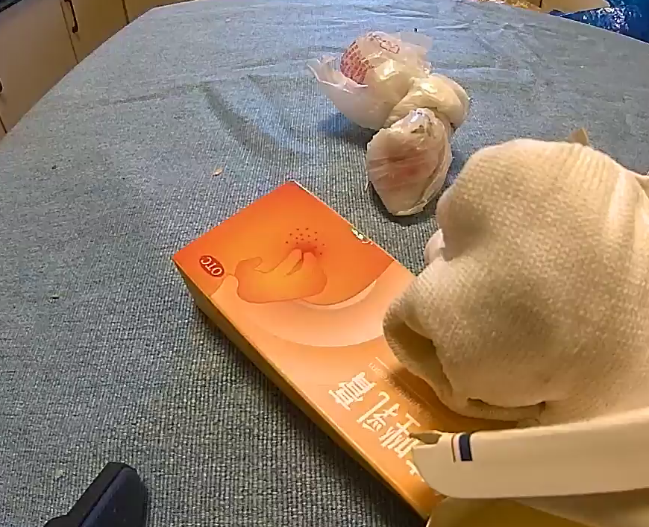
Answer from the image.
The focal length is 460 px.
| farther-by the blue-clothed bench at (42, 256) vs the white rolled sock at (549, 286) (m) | 0.104 |
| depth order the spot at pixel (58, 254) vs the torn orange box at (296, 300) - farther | spot at pixel (58, 254) |
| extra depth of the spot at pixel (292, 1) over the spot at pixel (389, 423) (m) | 0.328 |
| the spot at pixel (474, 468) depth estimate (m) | 0.066 |
